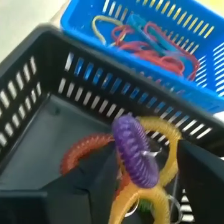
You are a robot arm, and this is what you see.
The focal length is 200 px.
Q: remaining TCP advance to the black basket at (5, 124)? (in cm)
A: 1.2 cm or so.
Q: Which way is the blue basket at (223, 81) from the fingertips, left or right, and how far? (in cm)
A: About 7.7 cm to the right, I think.
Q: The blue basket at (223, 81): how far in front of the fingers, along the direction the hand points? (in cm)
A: 9.3 cm ahead.
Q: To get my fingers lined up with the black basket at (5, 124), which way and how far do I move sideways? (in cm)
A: That's 8.4 cm to the left.
